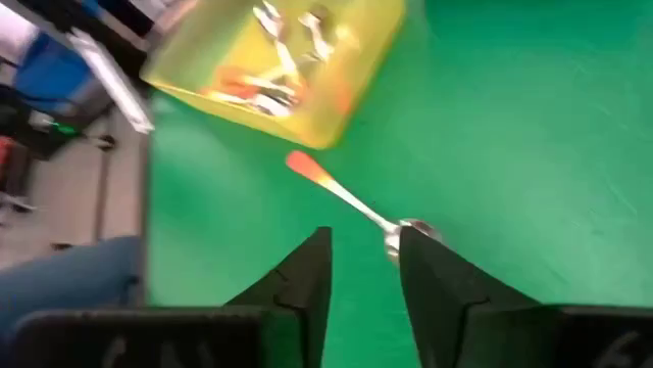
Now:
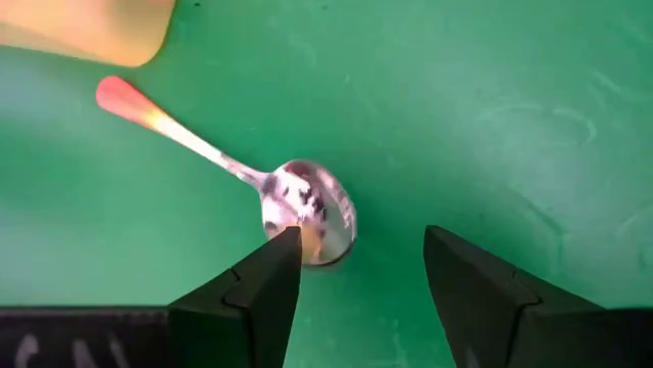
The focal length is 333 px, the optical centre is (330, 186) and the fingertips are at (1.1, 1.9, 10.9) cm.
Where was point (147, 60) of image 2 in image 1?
[326, 147]
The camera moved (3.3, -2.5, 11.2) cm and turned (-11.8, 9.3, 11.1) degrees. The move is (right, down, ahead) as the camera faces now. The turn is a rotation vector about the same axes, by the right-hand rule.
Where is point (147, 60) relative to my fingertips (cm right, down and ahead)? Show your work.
In image 1: (326, 147)
Lens distortion: small
Corrected for the turn = (326, 147) rotated by (11.8, -9.3, -11.1) degrees = (255, 81)
Shift in x = 255 - 147 = 108 px
Pixels from centre = 255 - 330 = -75 px
Depth = (focal length * move right - pixels from centre * move ahead) / shift = (333 * 3.3 - (-75) * 11.2) / 108 = (1098.9 - (-840)) / 108 = 1938.9 / 108 = 18.0 cm
Right of the camera ≈ -10.1 cm
Down from the camera ≈ -6.9 cm
Offset = (right, down, depth) - fingertips = (-10.1, -6.9, 18.0) - (1.1, 1.9, 10.9) = (-11.2, -8.8, 7.1) cm
Between the fingers? no
